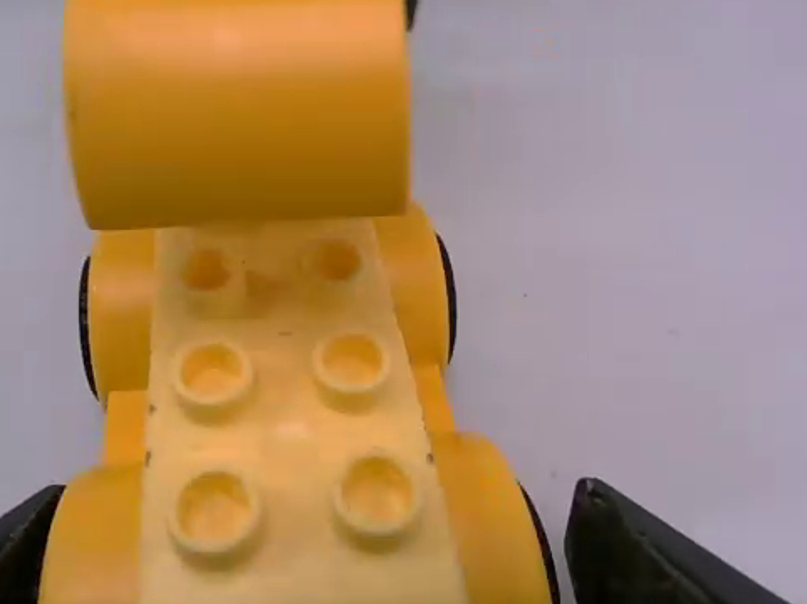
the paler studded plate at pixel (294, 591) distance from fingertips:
0.04 metres.
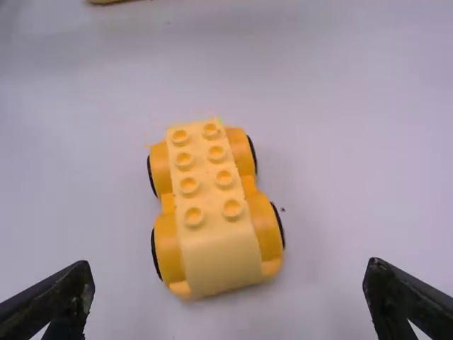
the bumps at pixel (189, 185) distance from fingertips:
0.05 metres.
